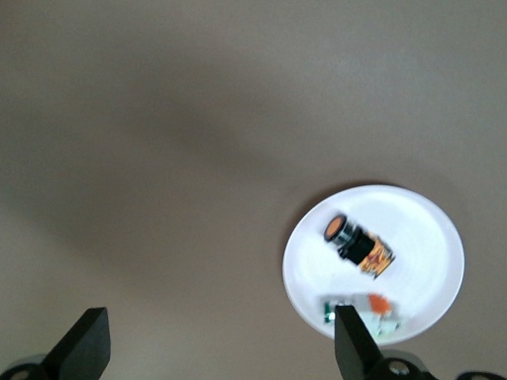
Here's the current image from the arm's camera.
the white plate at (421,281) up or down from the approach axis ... down
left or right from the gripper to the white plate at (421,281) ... right
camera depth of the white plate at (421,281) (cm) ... 41
